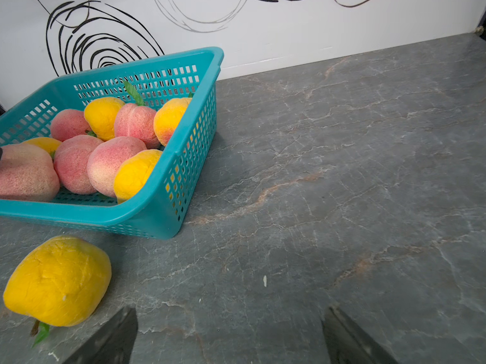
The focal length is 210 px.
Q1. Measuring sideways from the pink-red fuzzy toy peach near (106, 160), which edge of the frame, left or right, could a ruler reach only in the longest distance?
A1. right

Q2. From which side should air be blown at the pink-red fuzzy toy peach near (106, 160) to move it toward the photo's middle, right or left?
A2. left

